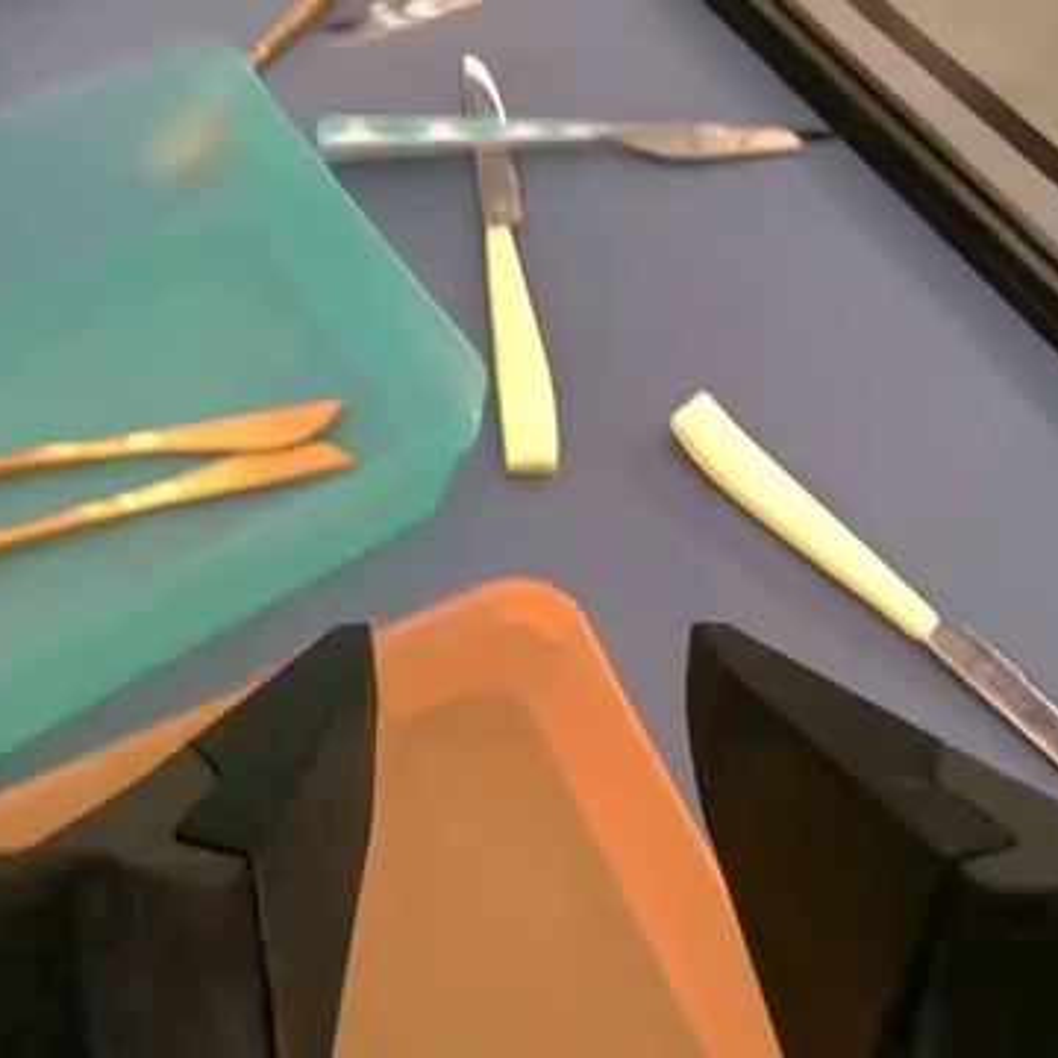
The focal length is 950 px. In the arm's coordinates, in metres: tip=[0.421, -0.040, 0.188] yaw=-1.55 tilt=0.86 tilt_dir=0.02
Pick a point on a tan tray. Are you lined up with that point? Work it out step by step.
Tan tray: pixel (548, 941)
Spot straight below the gripper: (472, 905)
Offset right in the image ≈ 0.021 m
Offset up in the image ≈ -0.009 m
Image right, in the arm's axes = (cos(yaw), sin(yaw)) = (cos(-1.55), sin(-1.55)) = (0.021, -1.000)
Image up, in the arm's axes = (-sin(yaw), cos(yaw)) = (1.000, 0.021)
Move = offset right × image right + offset up × image up = 0.021 × (0.021, -1.000) + (-0.009) × (1.000, 0.021) = (-0.009, -0.021) m
Goal = tip + move = (0.421, -0.040) + (-0.009, -0.021) = (0.412, -0.061) m
Length of the move = √((-0.009)² + (-0.021)²) = 0.023 m
Lined up (within 0.02 m)? 0.023 ≥ 0.02, so no
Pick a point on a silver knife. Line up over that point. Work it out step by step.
Silver knife: pixel (524, 377)
Spot straight below the gripper: (472, 905)
Offset right in the image ≈ 0.020 m
Offset up in the image ≈ 0.179 m
Image right, in the arm's axes = (cos(yaw), sin(yaw)) = (cos(-1.55), sin(-1.55)) = (0.021, -1.000)
Image up, in the arm's axes = (-sin(yaw), cos(yaw)) = (1.000, 0.021)
Move = offset right × image right + offset up × image up = 0.020 × (0.021, -1.000) + 0.179 × (1.000, 0.021) = (0.179, -0.016) m
Goal = tip + move = (0.421, -0.040) + (0.179, -0.016) = (0.600, -0.056) m
Length of the move = √(0.179² + (-0.016)²) = 0.180 m
Lined up already (within 0.02 m)? 0.180 ≥ 0.02, so no
